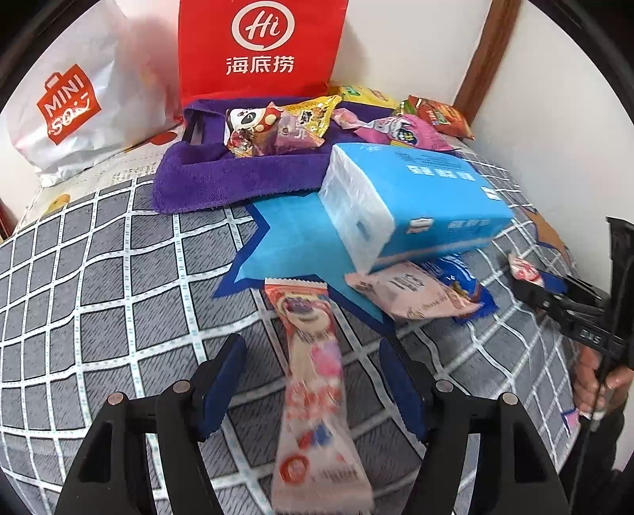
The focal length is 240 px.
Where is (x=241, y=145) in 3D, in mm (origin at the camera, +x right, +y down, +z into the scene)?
(-60, -111, 181)

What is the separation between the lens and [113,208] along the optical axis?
0.154m

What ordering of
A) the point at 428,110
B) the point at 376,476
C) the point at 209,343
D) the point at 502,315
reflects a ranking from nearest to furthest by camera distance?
the point at 376,476, the point at 209,343, the point at 502,315, the point at 428,110

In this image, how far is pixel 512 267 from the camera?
0.177 metres

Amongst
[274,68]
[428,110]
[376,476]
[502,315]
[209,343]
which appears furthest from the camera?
[428,110]

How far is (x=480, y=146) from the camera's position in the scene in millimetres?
501

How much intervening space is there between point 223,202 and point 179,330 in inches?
3.83

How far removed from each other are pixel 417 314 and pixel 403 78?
1.901 ft

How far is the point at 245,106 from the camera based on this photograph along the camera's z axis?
0.883 feet

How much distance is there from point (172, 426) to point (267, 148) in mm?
216

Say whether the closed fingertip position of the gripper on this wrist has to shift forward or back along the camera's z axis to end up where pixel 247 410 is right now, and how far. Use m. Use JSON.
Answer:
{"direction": "back", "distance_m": 0.029}

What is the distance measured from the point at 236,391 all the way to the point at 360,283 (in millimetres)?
96

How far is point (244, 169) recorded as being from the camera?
6.23 inches

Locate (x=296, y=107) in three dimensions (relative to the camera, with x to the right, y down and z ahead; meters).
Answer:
(-0.018, -0.199, 0.239)

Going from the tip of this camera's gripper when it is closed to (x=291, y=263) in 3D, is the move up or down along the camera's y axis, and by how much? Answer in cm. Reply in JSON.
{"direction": "up", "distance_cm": 4.3}

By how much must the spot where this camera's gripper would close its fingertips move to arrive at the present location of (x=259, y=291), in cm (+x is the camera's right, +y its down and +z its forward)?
(-3.0, -2.5, 1.1)

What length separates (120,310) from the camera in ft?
0.382

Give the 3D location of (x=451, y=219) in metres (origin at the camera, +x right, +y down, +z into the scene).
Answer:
(0.087, -0.035, 0.132)

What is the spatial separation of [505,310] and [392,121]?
22.5 centimetres

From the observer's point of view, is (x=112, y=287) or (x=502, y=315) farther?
(x=502, y=315)

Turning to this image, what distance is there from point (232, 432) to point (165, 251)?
0.123 m

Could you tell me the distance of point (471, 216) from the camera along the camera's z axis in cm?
13.9

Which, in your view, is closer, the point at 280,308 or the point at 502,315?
the point at 280,308

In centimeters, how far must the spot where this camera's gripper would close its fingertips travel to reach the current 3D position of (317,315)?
1.5

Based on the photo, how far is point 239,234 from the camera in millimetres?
163

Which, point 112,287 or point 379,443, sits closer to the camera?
point 379,443

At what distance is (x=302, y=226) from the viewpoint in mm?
178
